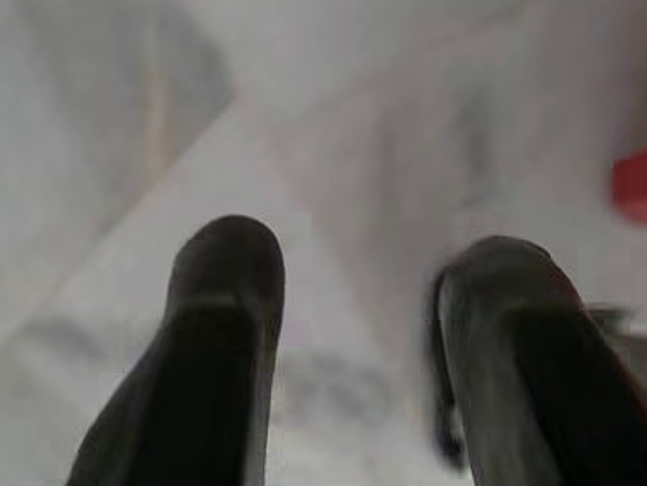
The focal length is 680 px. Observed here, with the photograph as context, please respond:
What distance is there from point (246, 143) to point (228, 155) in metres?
0.02

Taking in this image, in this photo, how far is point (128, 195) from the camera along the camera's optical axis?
67.7 cm

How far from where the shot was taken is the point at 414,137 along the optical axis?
64.7cm

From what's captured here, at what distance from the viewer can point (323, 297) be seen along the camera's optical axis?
66.3 cm

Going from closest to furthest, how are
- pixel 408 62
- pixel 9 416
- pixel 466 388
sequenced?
pixel 466 388 → pixel 408 62 → pixel 9 416

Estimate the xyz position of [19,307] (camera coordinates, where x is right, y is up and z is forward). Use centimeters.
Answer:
(-32.3, -6.8, 70.3)

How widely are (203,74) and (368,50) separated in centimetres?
16.3

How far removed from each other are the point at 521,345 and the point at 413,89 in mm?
597

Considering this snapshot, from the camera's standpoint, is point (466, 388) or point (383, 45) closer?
point (466, 388)

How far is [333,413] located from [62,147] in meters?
0.39

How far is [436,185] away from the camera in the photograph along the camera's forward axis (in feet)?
2.13

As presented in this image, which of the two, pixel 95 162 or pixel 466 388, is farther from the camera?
pixel 95 162

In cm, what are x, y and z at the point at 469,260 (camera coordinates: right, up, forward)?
(2.1, -0.3, 9.7)

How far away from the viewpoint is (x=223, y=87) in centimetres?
66.0

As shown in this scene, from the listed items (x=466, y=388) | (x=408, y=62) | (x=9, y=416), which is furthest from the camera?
(x=9, y=416)

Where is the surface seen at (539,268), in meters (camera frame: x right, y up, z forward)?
(0.028, -0.003, 0.088)

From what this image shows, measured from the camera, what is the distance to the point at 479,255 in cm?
9.6

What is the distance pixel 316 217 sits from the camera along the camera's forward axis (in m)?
0.66

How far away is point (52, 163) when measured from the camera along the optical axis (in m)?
0.69

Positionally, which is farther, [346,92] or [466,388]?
[346,92]

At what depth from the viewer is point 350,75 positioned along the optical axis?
0.65m

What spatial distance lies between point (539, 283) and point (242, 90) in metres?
0.61

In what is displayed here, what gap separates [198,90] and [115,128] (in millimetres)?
94
